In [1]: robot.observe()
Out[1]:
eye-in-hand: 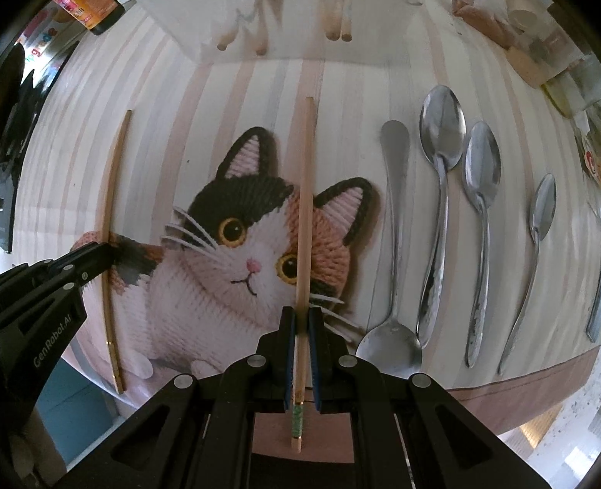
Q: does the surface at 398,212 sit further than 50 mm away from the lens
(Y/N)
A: Y.
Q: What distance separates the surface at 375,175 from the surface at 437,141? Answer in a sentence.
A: The surface at 375,175 and the surface at 437,141 sit about 50 mm from each other.
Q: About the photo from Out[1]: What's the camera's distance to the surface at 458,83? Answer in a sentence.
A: The camera depth at the surface at 458,83 is 118 mm.
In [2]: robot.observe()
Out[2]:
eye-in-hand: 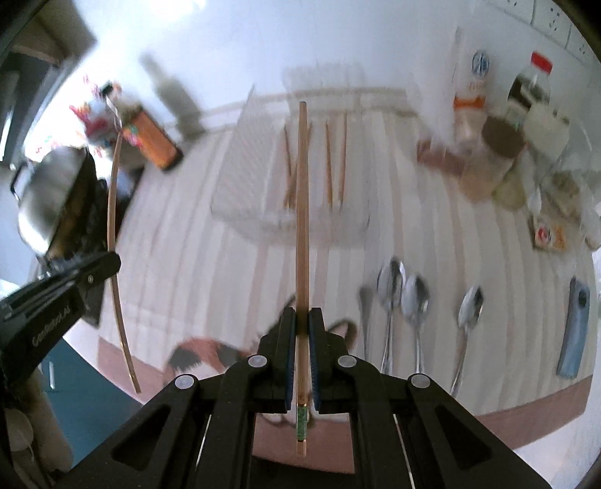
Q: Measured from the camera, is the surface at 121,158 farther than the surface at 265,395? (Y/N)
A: Y.
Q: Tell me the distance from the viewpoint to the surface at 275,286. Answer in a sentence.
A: From the lens, the surface at 275,286 is about 295 mm away.
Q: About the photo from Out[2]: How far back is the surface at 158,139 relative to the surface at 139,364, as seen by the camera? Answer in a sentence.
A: With the surface at 139,364 set to zero depth, the surface at 158,139 sits at 68 mm.
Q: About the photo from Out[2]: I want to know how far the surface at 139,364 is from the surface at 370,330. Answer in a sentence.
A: As the crow flies, the surface at 139,364 to the surface at 370,330 is 371 mm.
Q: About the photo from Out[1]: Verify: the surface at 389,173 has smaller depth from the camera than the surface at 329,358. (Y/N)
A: N.
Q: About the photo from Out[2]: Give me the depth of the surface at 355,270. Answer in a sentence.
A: Judging by eye, the surface at 355,270 is 281 mm from the camera.
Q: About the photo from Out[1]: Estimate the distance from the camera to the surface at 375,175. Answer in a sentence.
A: The depth of the surface at 375,175 is 124 mm.
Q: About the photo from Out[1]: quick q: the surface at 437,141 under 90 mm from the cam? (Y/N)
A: N.
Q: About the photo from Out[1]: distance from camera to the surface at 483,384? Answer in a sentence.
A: Measured from the camera, the surface at 483,384 is 119 mm away.
